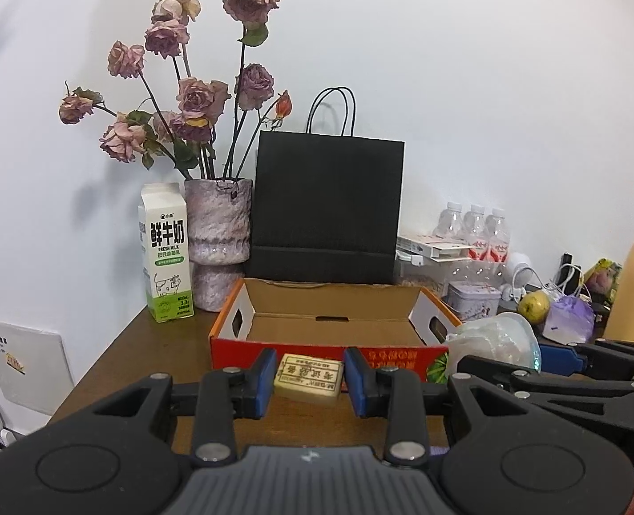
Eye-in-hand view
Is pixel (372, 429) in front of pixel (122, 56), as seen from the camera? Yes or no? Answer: yes
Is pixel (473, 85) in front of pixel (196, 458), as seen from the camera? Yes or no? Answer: no
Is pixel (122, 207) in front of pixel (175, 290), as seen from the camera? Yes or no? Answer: no
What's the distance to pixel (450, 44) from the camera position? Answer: approx. 0.600m
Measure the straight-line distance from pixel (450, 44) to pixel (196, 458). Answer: approx. 0.829m
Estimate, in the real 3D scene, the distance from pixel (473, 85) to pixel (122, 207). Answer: approx. 0.835m
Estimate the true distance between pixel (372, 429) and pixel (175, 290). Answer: approx. 0.390m
